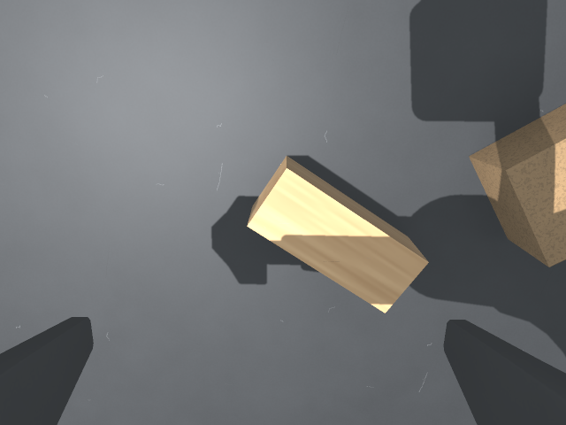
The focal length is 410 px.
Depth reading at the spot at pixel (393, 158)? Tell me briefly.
18.5 centimeters or so.
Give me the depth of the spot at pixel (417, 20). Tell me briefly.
Estimated at 16.8 centimeters.
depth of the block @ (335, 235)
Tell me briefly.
Roughly 16.5 centimeters from the viewpoint.
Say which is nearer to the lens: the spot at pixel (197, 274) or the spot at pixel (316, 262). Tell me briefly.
The closer one is the spot at pixel (316, 262).
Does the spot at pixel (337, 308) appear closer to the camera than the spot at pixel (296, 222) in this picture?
no
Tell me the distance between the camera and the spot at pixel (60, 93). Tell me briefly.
Somewhere near 17.7 centimeters.
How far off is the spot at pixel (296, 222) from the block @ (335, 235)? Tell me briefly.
1.7 centimeters
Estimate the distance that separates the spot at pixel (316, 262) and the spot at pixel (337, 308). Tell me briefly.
Straight line: 5.0 centimeters.
